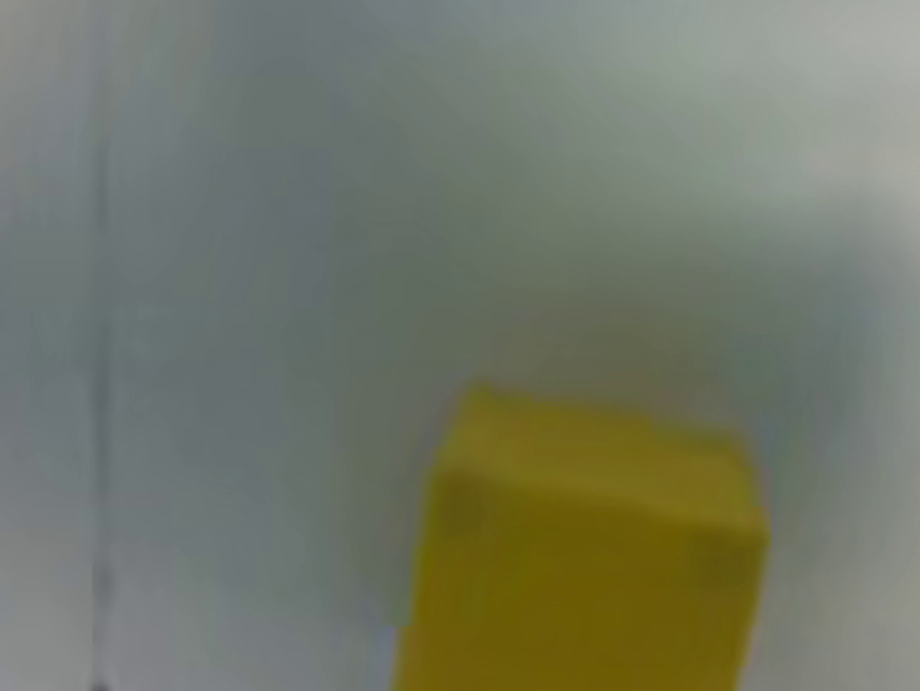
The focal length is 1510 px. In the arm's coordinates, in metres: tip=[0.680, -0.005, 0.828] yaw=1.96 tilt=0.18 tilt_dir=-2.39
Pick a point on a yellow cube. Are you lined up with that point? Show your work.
Yellow cube: pixel (587, 572)
Going straight down, the gripper lands at: (567, 342)
Error right in the picture ~ 0.003 m
Error up in the picture ~ -0.019 m
Picture right, in the arm's axes = (cos(yaw), sin(yaw)) = (cos(1.96), sin(1.96)) = (-0.379, 0.925)
Picture up, in the arm's axes = (-sin(yaw), cos(yaw)) = (-0.925, -0.379)
Move = error right * picture right + error up * picture up = 0.003 * (-0.379, 0.925) + (-0.019) * (-0.925, -0.379) = (0.016, 0.010) m
Target = tip + move = (0.680, -0.005) + (0.016, 0.010) = (0.696, 0.005) m
Distance to move = sqrt(0.016**2 + 0.010**2) = 0.019 m
Lined up (within 0.02 m)? 0.019 < 0.02, so yes
